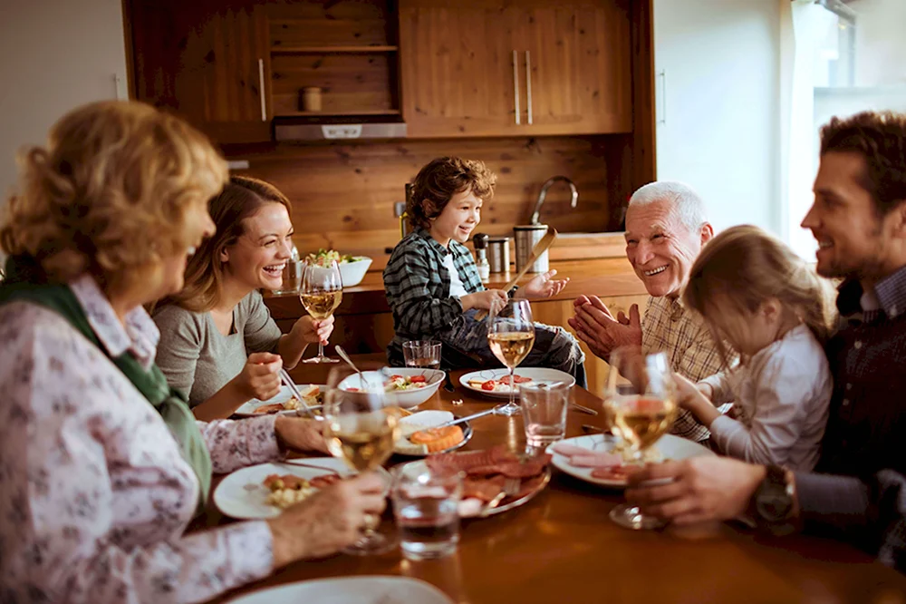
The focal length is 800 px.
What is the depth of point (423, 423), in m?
1.36
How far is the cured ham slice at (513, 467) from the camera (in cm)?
117.5
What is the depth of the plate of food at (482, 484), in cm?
116.2
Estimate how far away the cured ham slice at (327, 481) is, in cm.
118.4
